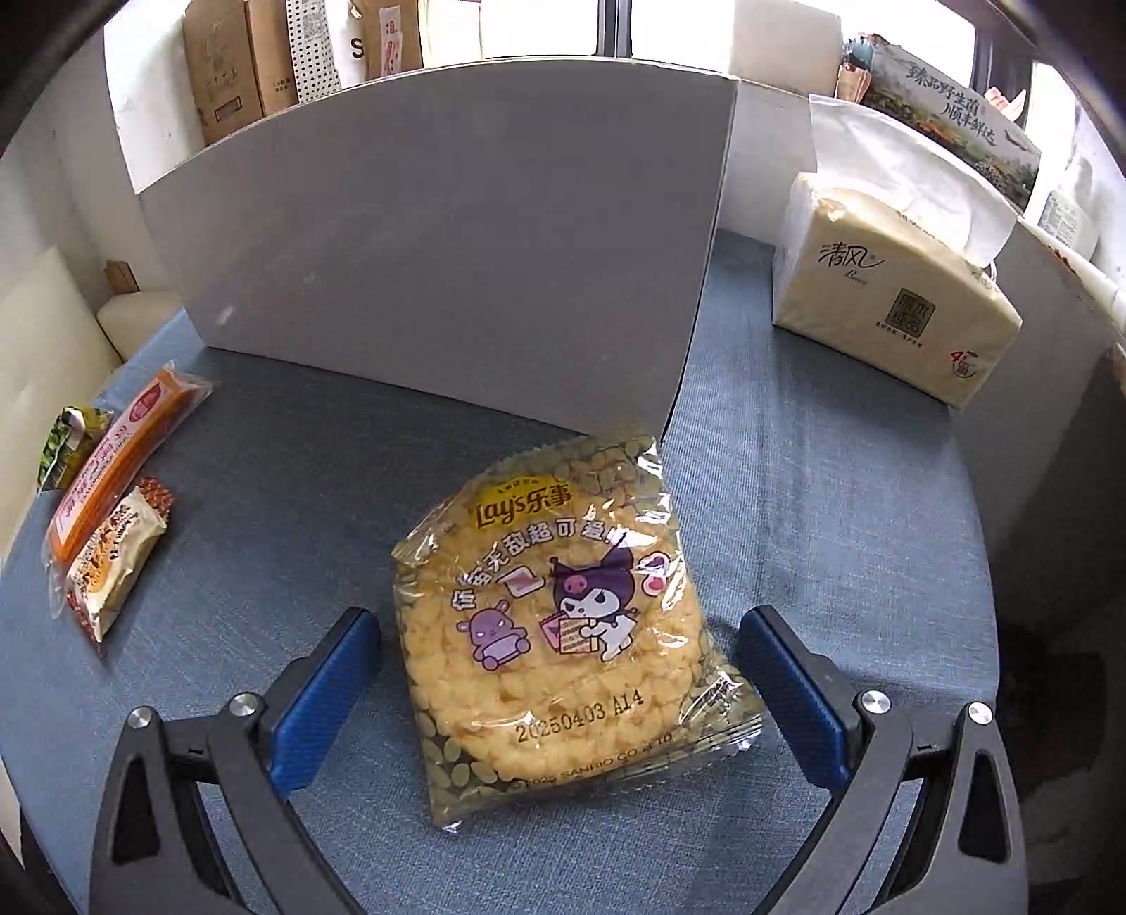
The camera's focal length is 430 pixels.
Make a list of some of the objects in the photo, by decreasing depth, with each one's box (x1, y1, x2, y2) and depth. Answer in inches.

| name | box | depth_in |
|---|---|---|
| white divider board | [141, 58, 737, 434] | 3.8 |
| packaged round cracker | [394, 436, 764, 827] | 3.8 |

